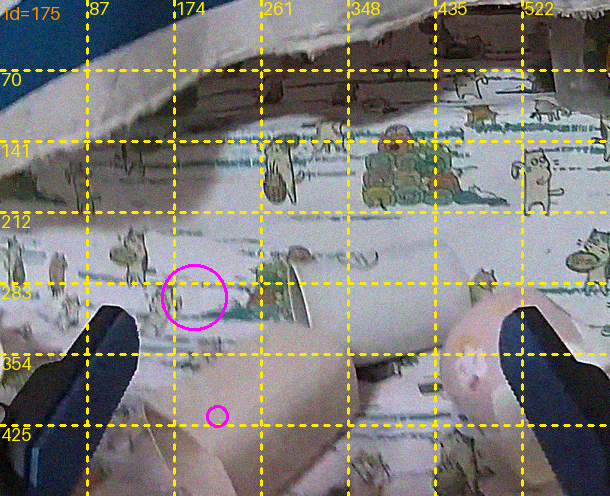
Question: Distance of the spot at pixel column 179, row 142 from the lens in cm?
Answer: Approximately 40.6 cm.

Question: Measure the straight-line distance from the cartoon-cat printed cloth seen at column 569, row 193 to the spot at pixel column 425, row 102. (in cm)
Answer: Approximately 13.9 cm.

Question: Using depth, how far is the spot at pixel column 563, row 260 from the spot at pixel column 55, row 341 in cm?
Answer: Approximately 43.1 cm.

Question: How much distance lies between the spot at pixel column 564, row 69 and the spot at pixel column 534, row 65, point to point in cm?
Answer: Approximately 9.8 cm.

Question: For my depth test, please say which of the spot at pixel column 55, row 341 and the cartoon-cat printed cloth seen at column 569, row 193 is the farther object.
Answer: The spot at pixel column 55, row 341.

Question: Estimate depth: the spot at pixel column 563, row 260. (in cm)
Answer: Approximately 36.0 cm.

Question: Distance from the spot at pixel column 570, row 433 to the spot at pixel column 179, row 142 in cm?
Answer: Approximately 38.1 cm.

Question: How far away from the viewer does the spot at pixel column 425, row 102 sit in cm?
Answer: Approximately 39.6 cm.

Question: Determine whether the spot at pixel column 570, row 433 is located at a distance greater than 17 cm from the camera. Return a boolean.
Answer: False

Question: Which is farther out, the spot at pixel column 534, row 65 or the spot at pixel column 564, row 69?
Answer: The spot at pixel column 534, row 65.

